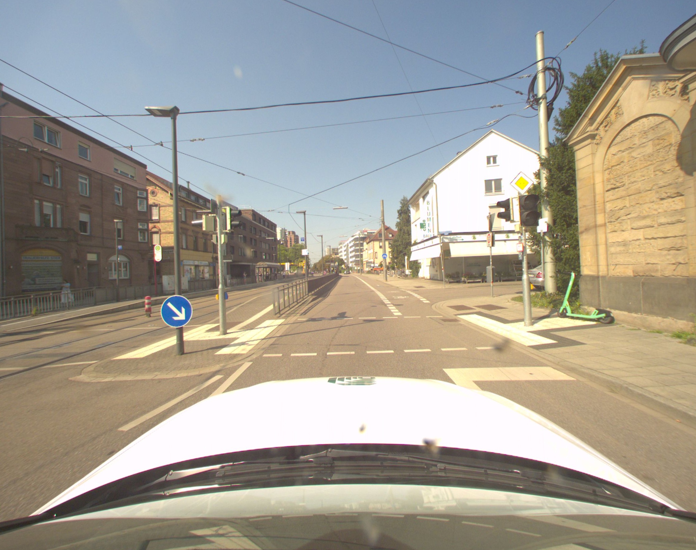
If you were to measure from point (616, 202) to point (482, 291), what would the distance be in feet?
31.1

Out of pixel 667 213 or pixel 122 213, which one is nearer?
pixel 667 213

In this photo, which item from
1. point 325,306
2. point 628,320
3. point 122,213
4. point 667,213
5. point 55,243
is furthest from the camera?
point 122,213

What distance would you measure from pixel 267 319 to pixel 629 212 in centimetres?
943

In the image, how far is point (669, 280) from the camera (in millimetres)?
5319

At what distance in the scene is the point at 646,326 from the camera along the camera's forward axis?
5747 millimetres

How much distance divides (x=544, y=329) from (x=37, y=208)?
32453 millimetres

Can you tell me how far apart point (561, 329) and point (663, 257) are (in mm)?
2165

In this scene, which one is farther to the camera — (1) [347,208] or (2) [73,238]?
(1) [347,208]

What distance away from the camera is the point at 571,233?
8.30m

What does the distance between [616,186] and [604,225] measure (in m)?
0.85

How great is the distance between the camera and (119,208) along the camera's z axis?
96.3 feet

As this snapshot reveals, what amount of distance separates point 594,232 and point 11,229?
3196 cm

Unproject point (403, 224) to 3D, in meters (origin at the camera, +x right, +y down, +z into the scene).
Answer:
(11.25, -10.19, 58.63)

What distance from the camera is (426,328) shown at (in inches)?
289

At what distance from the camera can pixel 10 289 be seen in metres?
19.9

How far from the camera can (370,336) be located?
6.58 metres

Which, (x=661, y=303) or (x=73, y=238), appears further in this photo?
(x=73, y=238)

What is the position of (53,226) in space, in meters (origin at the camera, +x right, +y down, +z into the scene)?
(-23.41, -3.79, 22.93)

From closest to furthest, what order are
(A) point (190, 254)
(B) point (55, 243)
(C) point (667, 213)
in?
(C) point (667, 213), (B) point (55, 243), (A) point (190, 254)

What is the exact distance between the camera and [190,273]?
43.2 metres

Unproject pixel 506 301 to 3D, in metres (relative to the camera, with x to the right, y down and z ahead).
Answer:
(5.89, 0.95, 10.82)

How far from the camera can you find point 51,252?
2187 cm
